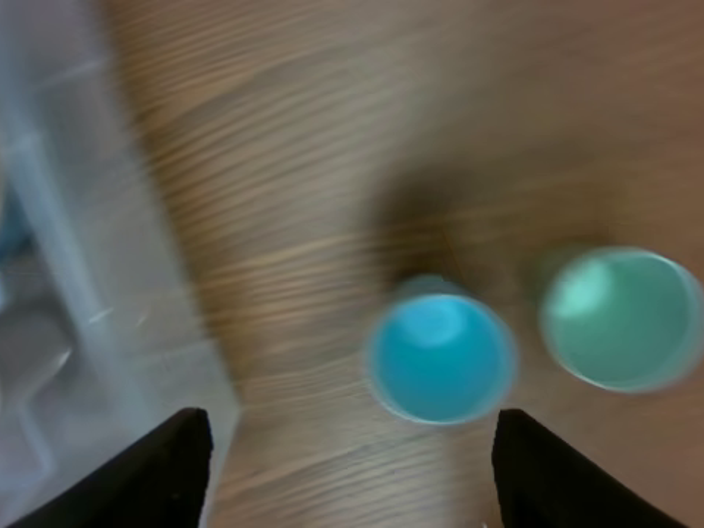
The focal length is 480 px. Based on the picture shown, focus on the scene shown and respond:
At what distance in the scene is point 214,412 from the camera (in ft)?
1.210

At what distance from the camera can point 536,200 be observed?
31.6cm

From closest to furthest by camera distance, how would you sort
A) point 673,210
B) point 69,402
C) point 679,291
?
1. point 679,291
2. point 673,210
3. point 69,402

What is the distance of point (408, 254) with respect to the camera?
0.330 meters

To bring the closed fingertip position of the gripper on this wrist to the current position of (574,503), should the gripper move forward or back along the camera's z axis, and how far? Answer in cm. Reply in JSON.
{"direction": "back", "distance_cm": 3.2}

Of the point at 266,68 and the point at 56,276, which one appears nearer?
the point at 266,68

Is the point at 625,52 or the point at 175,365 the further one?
the point at 175,365

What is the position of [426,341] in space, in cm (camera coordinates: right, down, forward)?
(5.2, 5.4, 33.6)

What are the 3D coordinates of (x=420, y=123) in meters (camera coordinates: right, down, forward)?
(0.044, -0.091, 0.310)

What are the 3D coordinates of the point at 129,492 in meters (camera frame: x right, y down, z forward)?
(-0.030, 0.031, 0.064)

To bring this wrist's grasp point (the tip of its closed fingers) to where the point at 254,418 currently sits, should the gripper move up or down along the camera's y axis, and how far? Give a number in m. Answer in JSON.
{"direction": "down", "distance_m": 0.086}

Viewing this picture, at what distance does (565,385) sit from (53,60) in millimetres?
422

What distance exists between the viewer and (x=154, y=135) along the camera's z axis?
323mm

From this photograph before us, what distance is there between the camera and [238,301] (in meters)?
0.347

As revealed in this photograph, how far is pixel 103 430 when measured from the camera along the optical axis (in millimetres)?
380

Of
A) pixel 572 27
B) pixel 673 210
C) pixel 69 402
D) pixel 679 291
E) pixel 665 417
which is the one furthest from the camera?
pixel 69 402

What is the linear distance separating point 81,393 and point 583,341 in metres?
0.372

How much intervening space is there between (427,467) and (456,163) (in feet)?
0.751

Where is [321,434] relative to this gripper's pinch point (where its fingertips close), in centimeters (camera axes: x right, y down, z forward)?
(-2.1, 9.7, 27.2)

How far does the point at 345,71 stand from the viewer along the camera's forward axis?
0.305 meters

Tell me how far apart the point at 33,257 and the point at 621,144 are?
16.50 inches

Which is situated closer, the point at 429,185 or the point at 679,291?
the point at 679,291

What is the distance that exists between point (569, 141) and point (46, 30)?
0.353m

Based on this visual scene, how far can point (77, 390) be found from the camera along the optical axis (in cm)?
37.3

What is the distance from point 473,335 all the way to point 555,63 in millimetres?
178

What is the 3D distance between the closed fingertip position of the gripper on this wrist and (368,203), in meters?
0.242

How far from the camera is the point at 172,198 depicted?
33.2 cm
